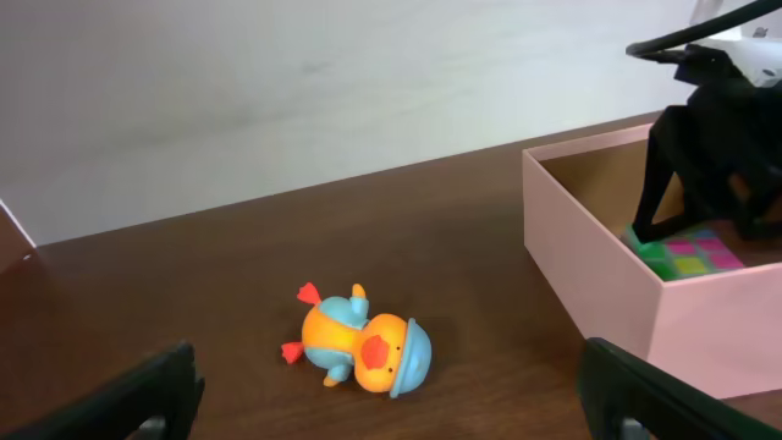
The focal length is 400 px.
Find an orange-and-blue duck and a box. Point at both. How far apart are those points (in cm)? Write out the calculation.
Orange-and-blue duck: at (379, 347), depth ≈ 26.9 cm
Box: at (697, 324), depth ≈ 19.8 cm
Offset in the image plane ≈ 16.6 cm
Depth offset = 26.9 - 19.8 = 7.1 cm
Total distance = sqrt(offset in the image plane^2 + depth offset^2) = sqrt(16.6^2 + 7.1^2) = 18.1 cm
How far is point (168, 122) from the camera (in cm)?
56.2
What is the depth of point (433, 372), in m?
0.289
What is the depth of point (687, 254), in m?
0.273
